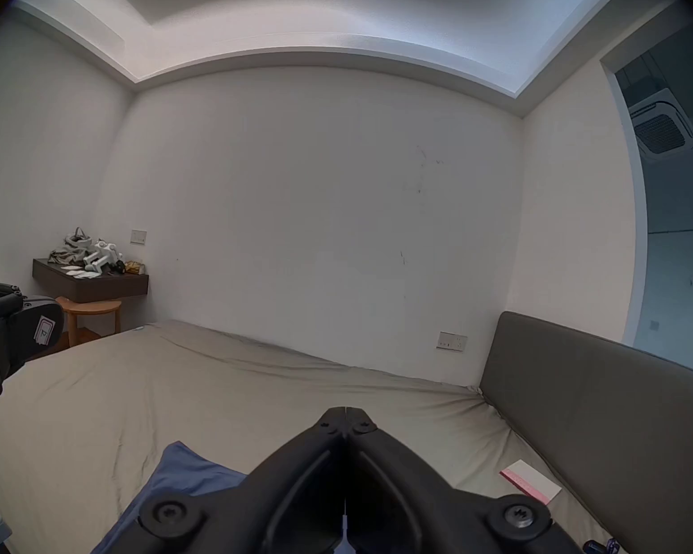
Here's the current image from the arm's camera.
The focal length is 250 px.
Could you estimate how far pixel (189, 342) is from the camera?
111 cm.
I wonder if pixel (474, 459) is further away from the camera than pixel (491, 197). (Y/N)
N.
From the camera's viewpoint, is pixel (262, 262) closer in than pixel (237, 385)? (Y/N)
N.
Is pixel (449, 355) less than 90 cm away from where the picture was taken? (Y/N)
N.
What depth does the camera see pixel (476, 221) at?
132 cm.
